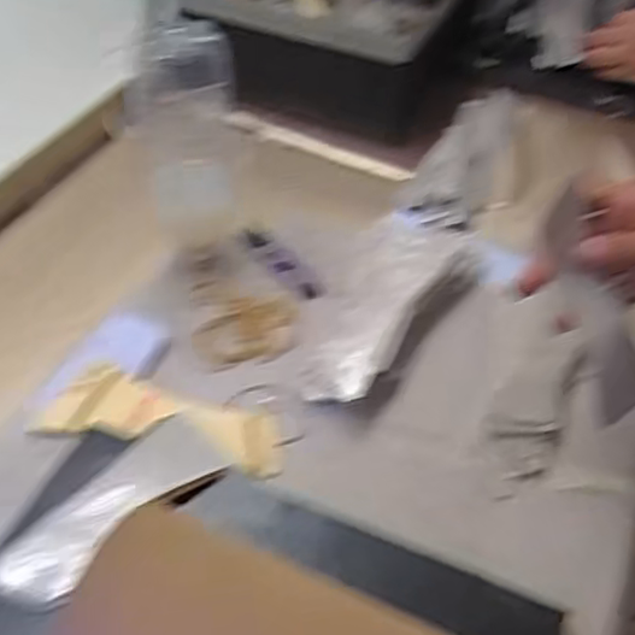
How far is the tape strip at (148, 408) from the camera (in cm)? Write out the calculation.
Edges: (52, 398), (282, 444)
Physical size: about 15.8 cm
Size in the image = sqrt((282 - 52)^2 + (444 - 398)^2) = 235 px
Focal length: about 810 px
Distance from the camera = focal length * physical size / size in the image = 810 * 15.8 / 235 = 54.5 cm
